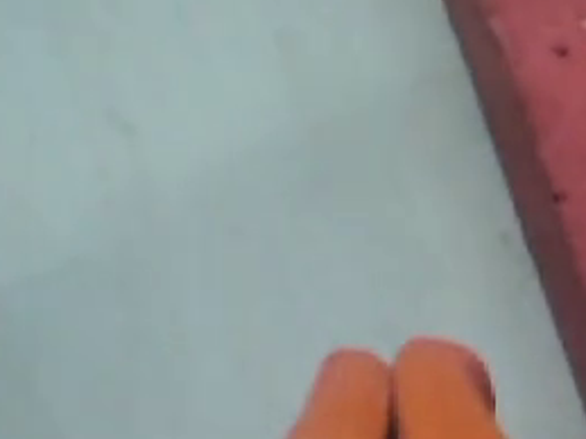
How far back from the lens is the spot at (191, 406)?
~16.5 cm
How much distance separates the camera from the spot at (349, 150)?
~16.2 cm
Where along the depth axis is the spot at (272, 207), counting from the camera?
~16.4 cm
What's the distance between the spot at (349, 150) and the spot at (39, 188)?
~4.6 cm
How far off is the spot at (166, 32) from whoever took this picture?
~16.6 cm
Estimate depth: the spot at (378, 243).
~16.2 cm
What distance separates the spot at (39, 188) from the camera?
~16.8 cm
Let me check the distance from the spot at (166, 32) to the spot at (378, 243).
~4.4 cm
